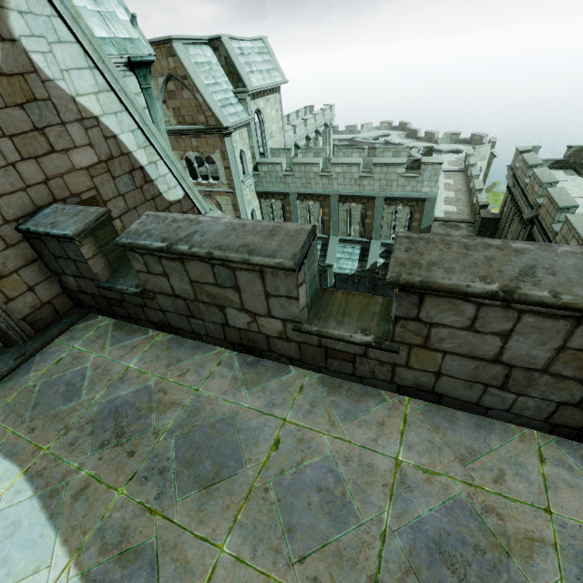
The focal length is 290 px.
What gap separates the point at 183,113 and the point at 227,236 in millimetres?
20176

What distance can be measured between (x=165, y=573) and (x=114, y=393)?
2138 millimetres

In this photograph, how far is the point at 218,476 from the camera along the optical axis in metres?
2.87

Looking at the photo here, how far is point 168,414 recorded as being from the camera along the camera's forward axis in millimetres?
3461

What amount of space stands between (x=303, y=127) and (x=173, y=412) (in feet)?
107

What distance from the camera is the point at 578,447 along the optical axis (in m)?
2.76

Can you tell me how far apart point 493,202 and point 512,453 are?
55.3 m

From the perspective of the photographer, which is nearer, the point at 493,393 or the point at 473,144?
the point at 493,393

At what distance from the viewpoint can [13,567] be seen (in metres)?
2.47

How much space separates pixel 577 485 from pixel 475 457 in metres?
0.77

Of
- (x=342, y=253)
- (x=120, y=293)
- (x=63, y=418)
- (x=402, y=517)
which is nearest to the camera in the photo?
(x=402, y=517)

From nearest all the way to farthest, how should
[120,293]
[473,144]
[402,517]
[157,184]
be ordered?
1. [402,517]
2. [120,293]
3. [157,184]
4. [473,144]

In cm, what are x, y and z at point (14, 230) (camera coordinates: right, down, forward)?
(-407, -90, 428)

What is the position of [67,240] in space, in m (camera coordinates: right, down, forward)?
(-3.07, -0.69, 4.00)

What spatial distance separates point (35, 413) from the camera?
365 centimetres

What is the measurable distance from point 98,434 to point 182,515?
1452mm

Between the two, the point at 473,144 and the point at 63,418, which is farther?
the point at 473,144

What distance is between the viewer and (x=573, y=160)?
726 inches

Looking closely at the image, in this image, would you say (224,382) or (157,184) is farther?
(157,184)

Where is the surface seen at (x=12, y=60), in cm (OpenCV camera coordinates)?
(-381, -315, 397)

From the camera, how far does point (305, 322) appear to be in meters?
3.29

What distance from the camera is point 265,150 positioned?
2389 cm

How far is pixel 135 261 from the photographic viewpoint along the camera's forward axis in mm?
3713
